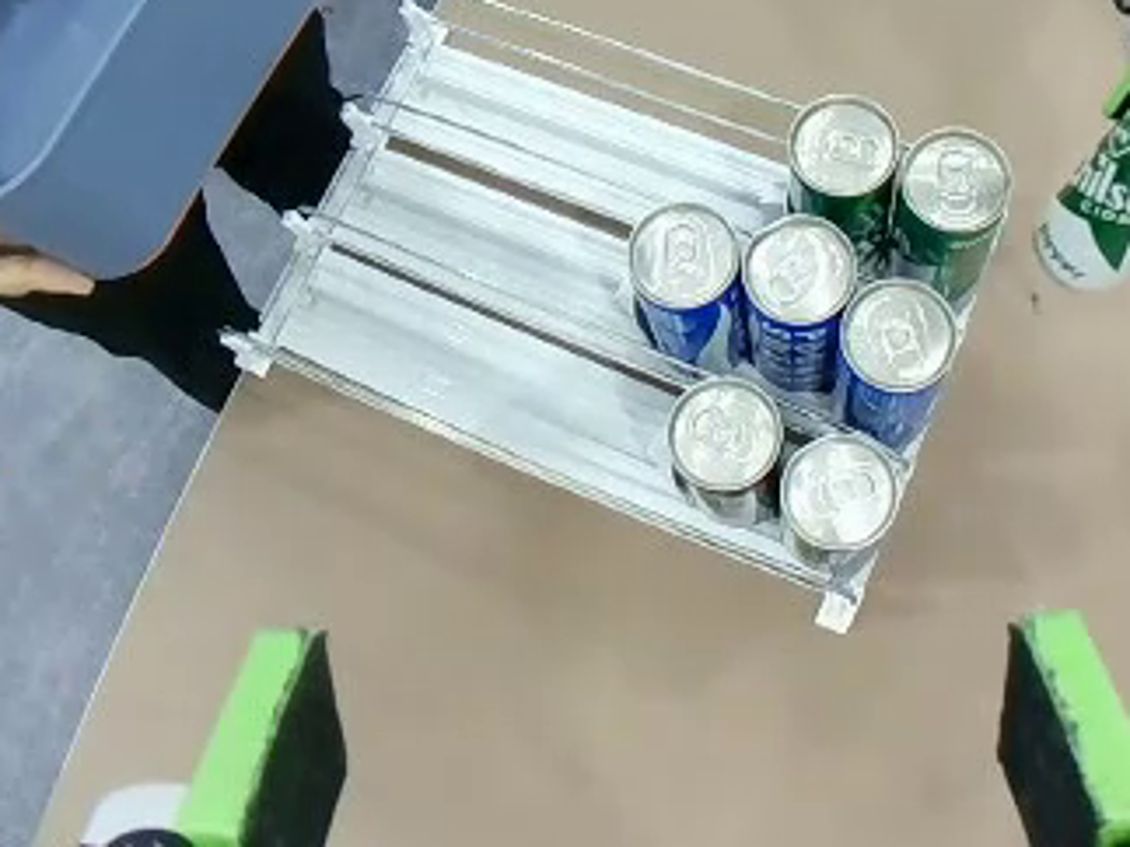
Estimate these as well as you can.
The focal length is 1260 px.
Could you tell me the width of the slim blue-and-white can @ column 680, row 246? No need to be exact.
5 centimetres.
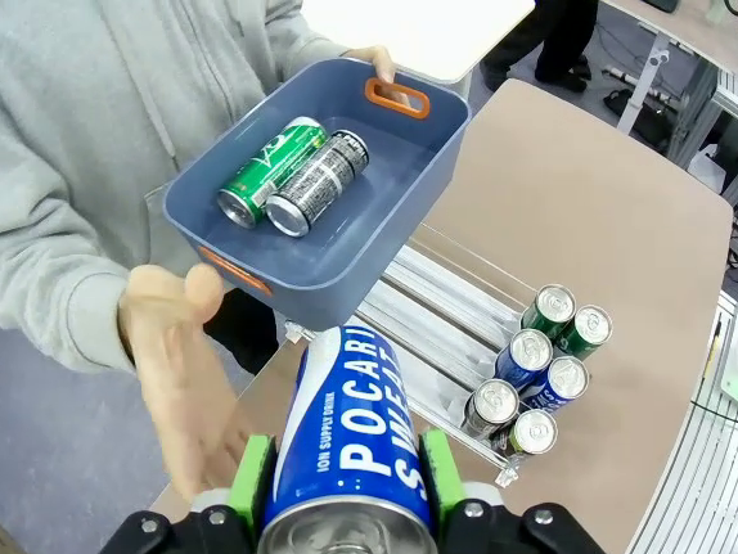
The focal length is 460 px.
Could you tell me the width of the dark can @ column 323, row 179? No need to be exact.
5 centimetres.
